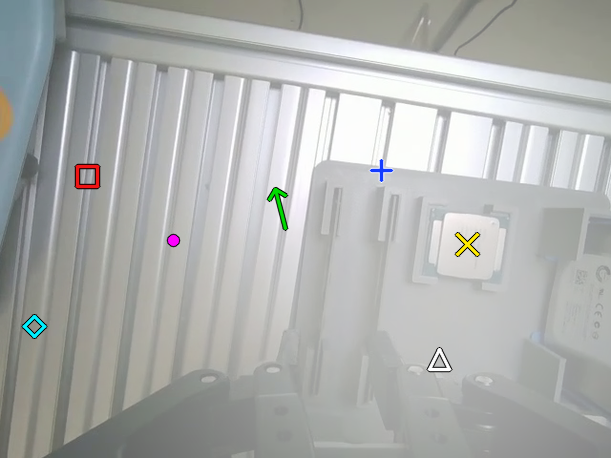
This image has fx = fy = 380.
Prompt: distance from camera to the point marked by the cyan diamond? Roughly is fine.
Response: Around 270 mm

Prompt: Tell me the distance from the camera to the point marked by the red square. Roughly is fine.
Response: Around 266 mm

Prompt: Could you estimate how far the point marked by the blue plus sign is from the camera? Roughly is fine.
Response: Around 260 mm

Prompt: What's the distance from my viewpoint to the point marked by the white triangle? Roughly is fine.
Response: Around 263 mm

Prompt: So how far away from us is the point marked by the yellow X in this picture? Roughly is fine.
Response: Around 246 mm

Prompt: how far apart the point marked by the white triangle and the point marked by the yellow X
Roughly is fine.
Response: Around 84 mm

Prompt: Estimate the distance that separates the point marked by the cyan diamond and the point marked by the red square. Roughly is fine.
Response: Around 117 mm

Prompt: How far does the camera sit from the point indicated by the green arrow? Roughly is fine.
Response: Around 267 mm

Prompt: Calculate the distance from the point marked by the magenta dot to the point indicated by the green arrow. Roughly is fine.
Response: Around 82 mm

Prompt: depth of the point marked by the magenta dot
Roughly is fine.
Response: Around 268 mm

